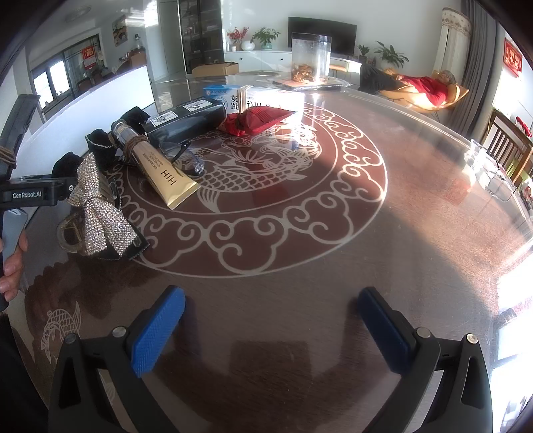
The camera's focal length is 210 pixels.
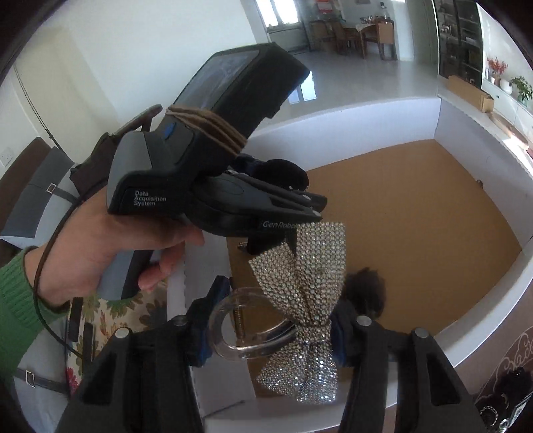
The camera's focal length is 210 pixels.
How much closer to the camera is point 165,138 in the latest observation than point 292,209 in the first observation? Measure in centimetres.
4.8 cm
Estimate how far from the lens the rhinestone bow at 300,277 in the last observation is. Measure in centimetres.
approx. 9.0 cm
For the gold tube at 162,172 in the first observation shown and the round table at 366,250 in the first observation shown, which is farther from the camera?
the gold tube
